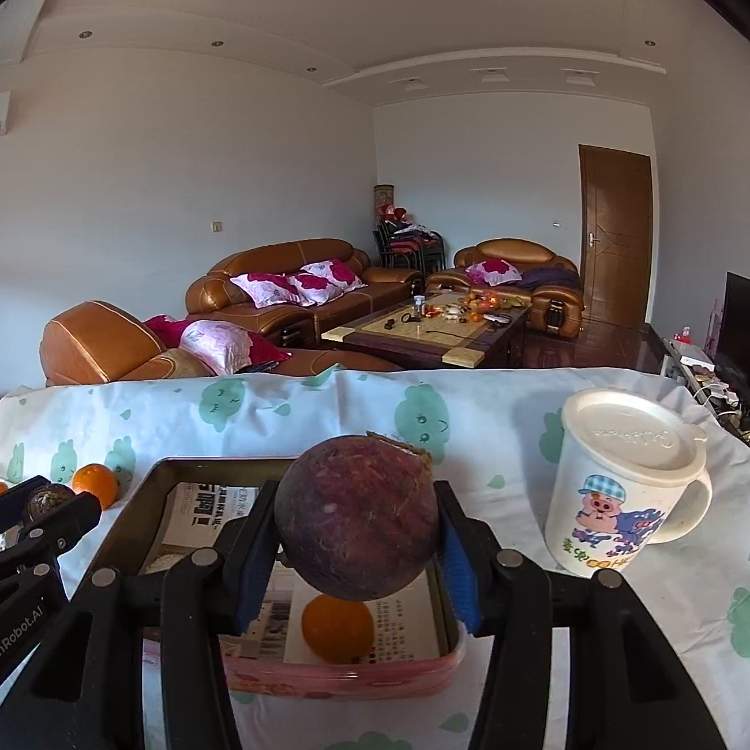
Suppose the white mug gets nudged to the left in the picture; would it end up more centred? yes
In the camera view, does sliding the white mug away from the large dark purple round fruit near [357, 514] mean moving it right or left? right
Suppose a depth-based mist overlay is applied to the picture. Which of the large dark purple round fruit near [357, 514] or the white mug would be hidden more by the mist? the white mug
